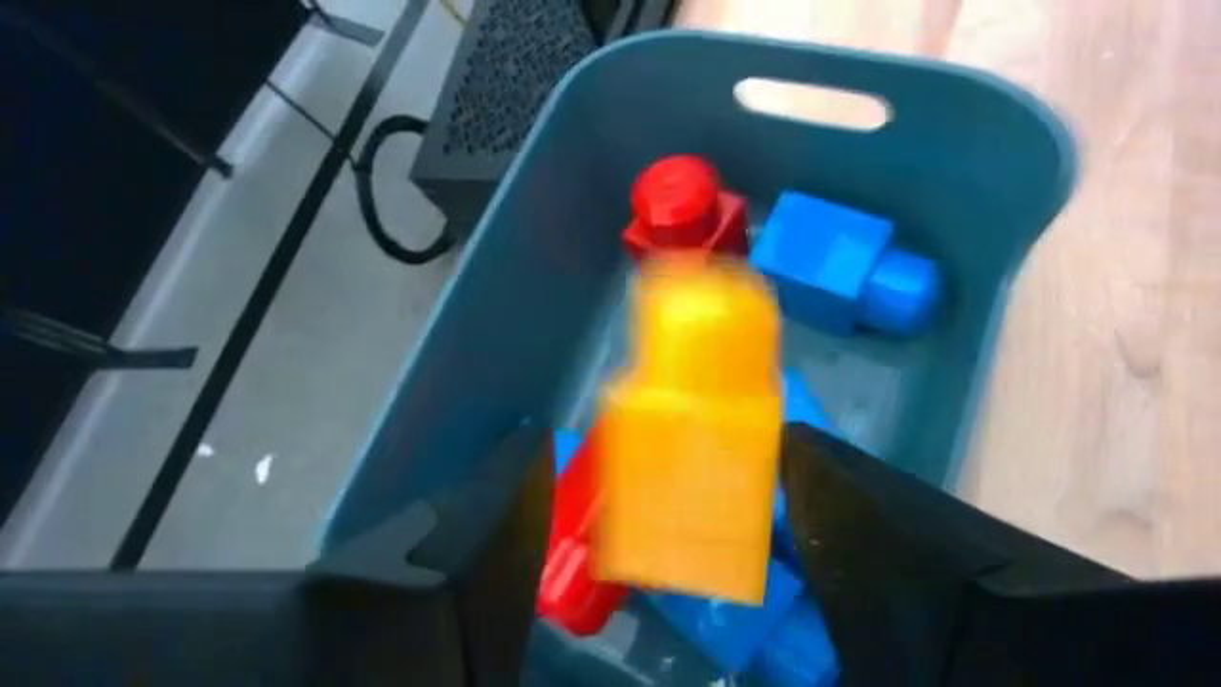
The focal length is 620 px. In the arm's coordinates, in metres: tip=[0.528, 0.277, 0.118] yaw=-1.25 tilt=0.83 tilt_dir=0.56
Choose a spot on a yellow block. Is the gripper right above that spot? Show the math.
Yellow block: at (691, 451)
Where the gripper would land: (673, 457)
Offset right in the image ~ 0.004 m
Offset up in the image ~ -0.003 m
Image right, in the arm's axes = (cos(yaw), sin(yaw)) = (cos(-1.25), sin(-1.25)) = (0.315, -0.949)
Image up, in the arm's axes = (-sin(yaw), cos(yaw)) = (0.949, 0.315)
Move = offset right * image right + offset up * image up = 0.004 * (0.315, -0.949) + (-0.003) * (0.949, 0.315) = (-0.002, -0.005) m
Target = tip + move = (0.528, 0.277) + (-0.002, -0.005) = (0.526, 0.272) m
Length of the move = sqrt((-0.002)**2 + (-0.005)**2) = 0.005 m
Lined up (within 0.02 m)? 0.005 < 0.02, so yes
